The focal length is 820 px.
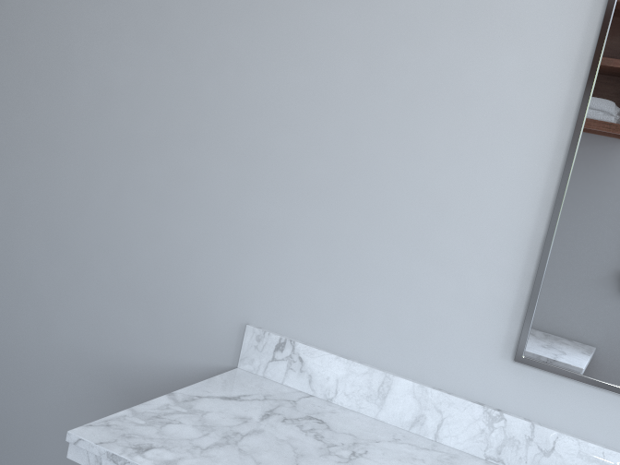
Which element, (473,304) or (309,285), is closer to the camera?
(473,304)

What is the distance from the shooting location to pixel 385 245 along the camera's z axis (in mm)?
1838

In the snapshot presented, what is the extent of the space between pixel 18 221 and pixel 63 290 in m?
0.24

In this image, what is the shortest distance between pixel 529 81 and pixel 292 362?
0.81 metres

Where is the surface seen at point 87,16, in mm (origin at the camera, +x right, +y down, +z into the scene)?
(-595, -578, 2151)

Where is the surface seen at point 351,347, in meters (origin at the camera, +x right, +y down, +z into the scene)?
(0.09, 0.26, 1.88)

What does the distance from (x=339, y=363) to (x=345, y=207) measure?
355 mm

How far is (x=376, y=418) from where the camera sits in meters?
1.84

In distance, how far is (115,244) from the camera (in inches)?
84.1

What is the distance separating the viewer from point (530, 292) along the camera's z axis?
1.72 metres

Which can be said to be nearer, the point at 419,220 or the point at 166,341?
the point at 419,220

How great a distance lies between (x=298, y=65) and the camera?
1.91 m

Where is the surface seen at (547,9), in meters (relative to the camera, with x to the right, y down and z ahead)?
(0.48, -0.45, 1.68)

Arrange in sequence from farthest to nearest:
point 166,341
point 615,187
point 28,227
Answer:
point 28,227, point 166,341, point 615,187

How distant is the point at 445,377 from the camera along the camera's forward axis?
179cm

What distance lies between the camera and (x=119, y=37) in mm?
2110

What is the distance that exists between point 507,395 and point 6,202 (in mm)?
1452

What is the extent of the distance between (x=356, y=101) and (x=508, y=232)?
1.46 feet

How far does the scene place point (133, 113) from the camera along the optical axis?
6.89ft

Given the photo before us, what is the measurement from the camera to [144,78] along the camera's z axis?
2.08 metres

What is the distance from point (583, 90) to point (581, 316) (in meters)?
0.45

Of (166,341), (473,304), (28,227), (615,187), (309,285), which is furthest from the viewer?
(28,227)

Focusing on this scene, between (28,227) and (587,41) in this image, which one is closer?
(587,41)
